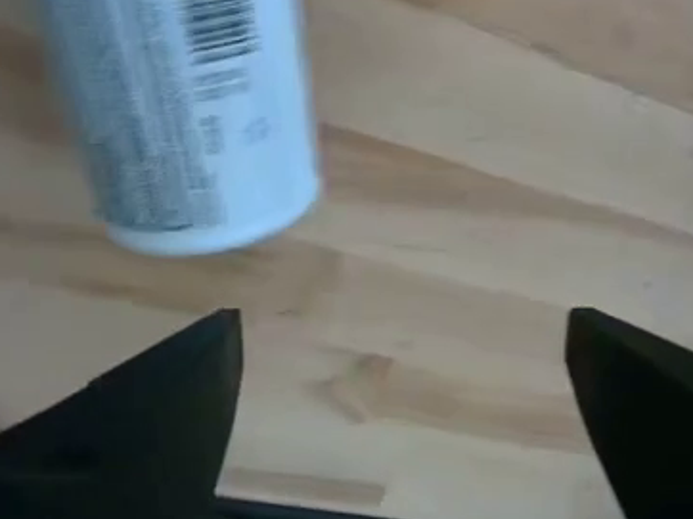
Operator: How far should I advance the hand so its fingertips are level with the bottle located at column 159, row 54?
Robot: ~1.2 in
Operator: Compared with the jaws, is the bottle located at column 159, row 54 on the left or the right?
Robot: Left
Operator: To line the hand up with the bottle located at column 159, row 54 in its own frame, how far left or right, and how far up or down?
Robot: Left by 1.9 in, then up by 1.8 in
